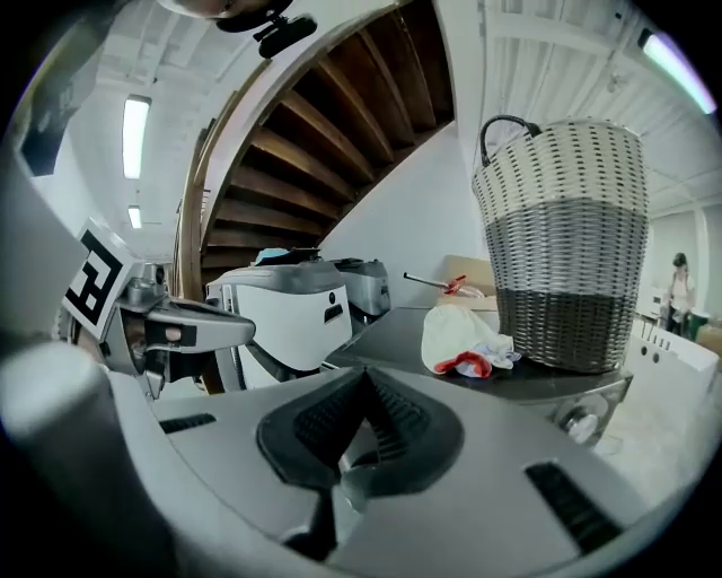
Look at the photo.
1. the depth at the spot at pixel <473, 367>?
232 millimeters
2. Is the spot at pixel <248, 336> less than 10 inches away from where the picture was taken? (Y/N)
Y
